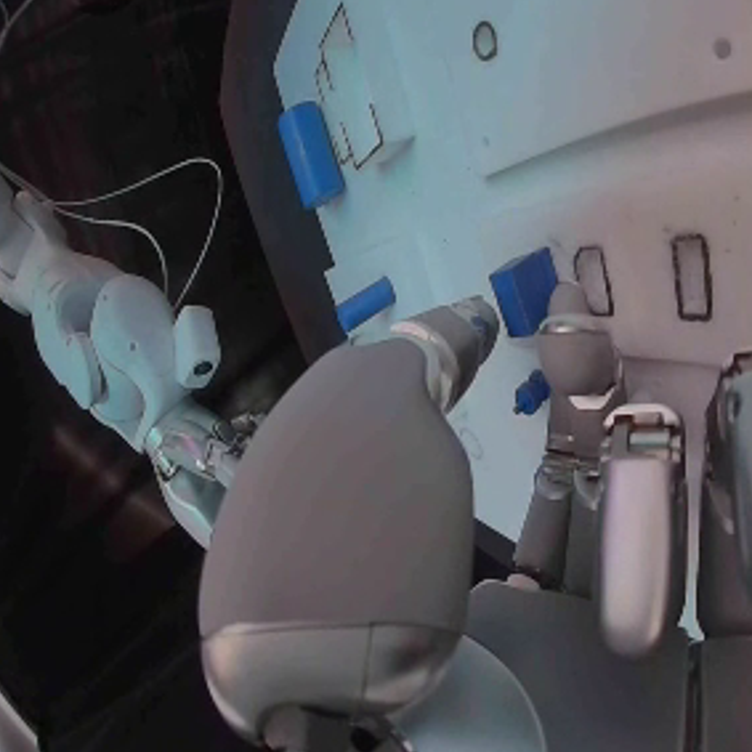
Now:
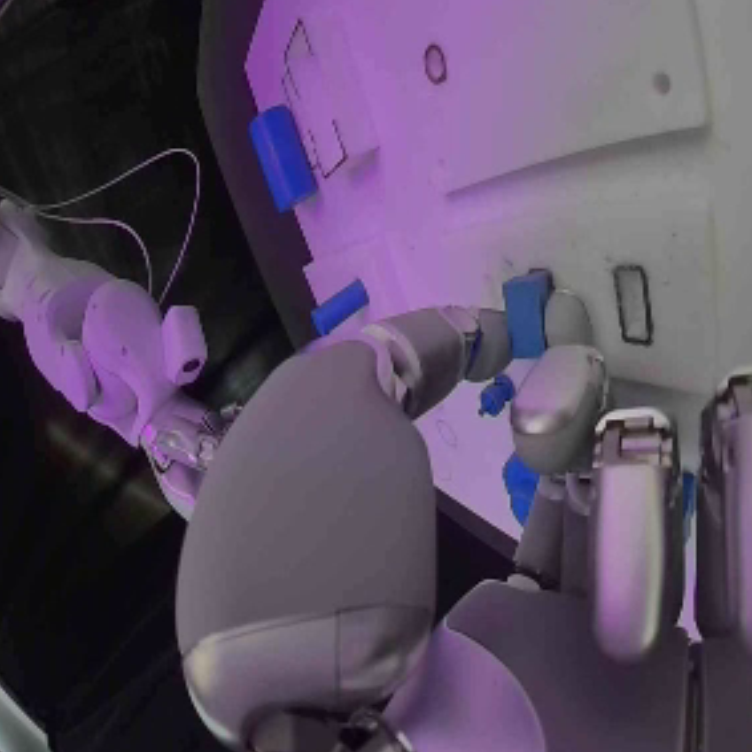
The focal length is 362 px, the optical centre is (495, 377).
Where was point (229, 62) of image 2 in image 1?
[258, 63]
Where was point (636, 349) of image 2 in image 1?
[693, 326]
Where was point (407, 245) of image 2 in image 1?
[440, 238]
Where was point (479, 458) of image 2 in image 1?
[505, 470]
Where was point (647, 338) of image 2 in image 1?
[705, 313]
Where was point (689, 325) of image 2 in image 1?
[749, 296]
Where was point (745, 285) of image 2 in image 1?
out of view
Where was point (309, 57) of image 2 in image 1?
[348, 42]
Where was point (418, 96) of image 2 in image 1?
[463, 76]
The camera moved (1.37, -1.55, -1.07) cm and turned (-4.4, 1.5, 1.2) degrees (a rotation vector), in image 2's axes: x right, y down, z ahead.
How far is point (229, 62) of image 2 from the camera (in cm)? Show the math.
In image 1: (258, 63)
Lens distortion: too large to triangulate
Estimated depth ~ 28.2 cm
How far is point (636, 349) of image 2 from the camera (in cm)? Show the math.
In image 1: (693, 326)
Lens distortion: too large to triangulate
Estimated depth ~ 12.2 cm
